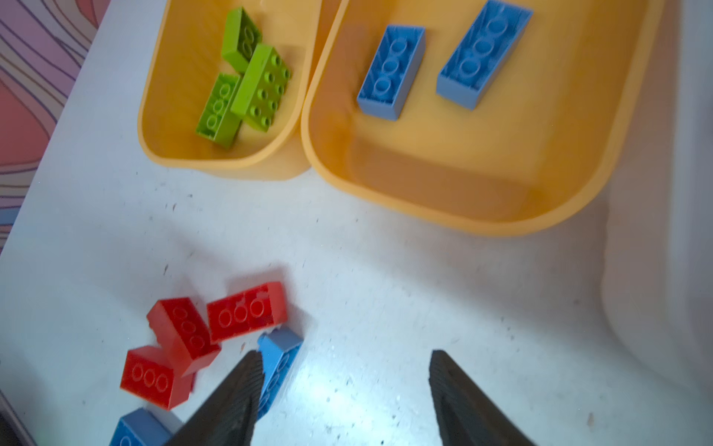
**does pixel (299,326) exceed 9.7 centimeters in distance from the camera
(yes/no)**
Yes.

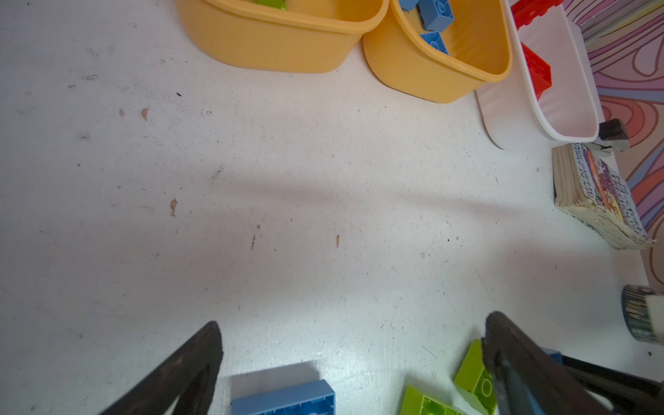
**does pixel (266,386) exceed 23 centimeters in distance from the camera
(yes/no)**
No.

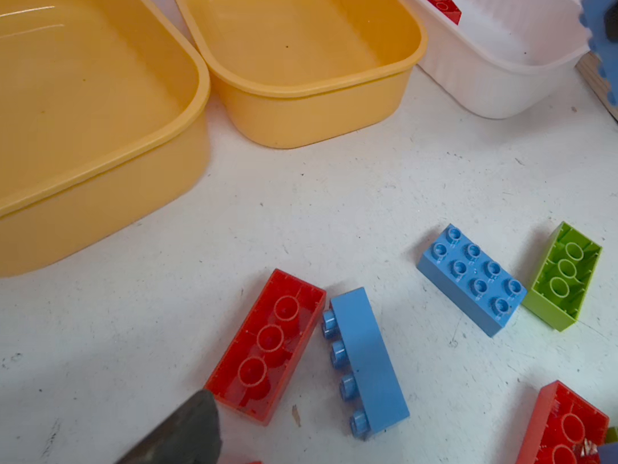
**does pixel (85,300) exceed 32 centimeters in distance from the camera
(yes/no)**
No.

